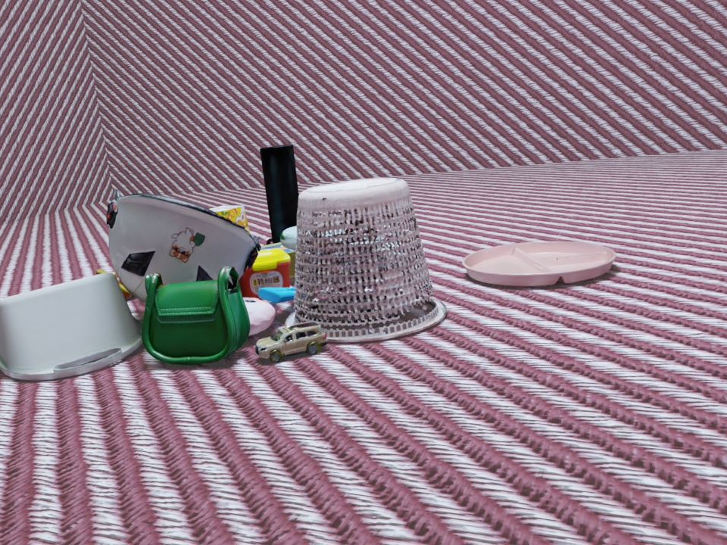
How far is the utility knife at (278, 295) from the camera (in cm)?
107.9
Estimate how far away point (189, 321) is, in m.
0.86
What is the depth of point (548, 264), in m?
1.10
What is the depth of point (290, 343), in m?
0.85
